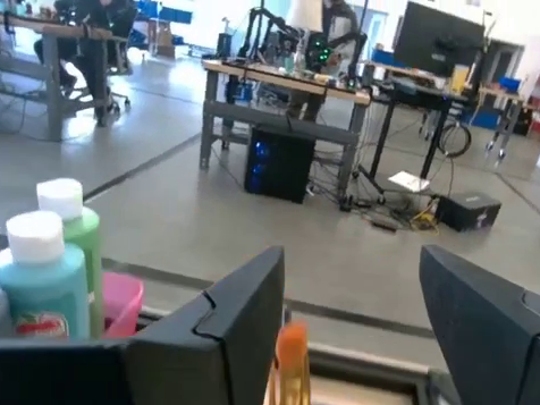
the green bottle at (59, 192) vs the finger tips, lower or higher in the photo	higher
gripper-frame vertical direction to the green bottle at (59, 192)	down
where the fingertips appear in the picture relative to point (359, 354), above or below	above
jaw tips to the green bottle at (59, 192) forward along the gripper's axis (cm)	16
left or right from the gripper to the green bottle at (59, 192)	left
